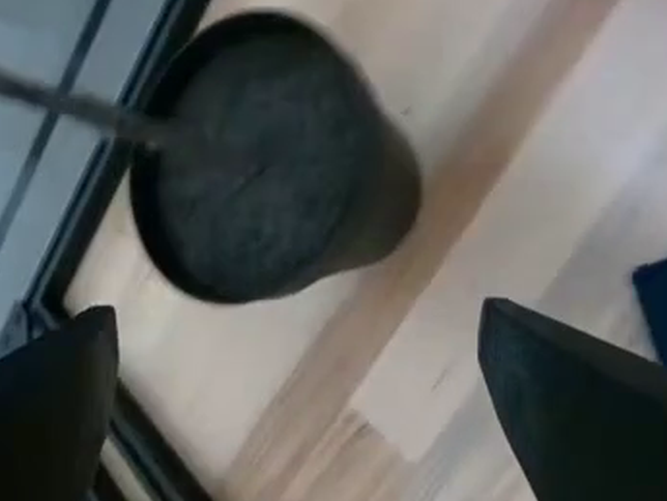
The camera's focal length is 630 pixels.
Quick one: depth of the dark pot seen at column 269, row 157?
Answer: 0.261 metres
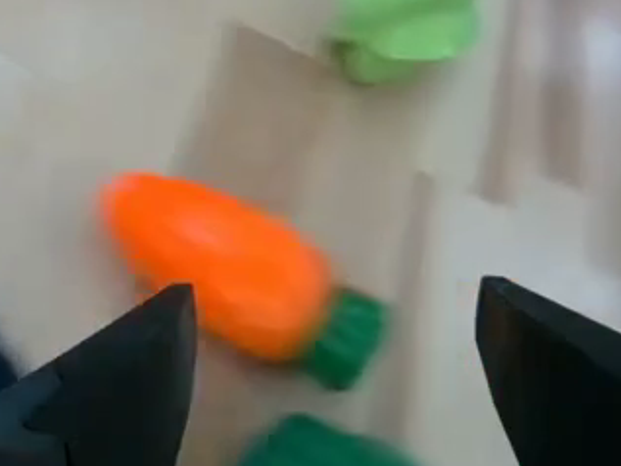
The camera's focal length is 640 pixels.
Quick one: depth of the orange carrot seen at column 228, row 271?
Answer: 0.173 metres
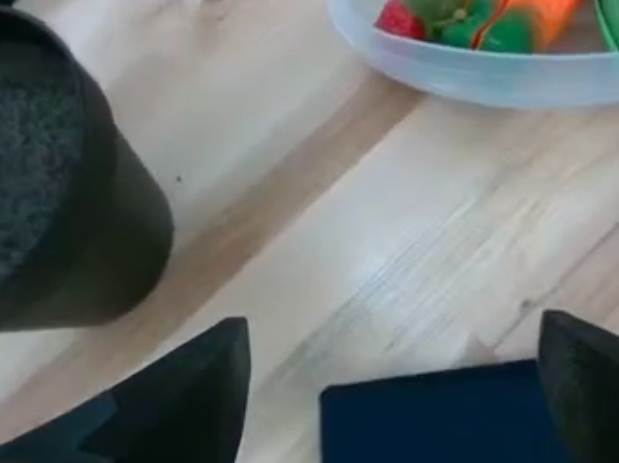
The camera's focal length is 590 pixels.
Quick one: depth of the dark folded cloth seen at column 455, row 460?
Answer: 0.212 metres
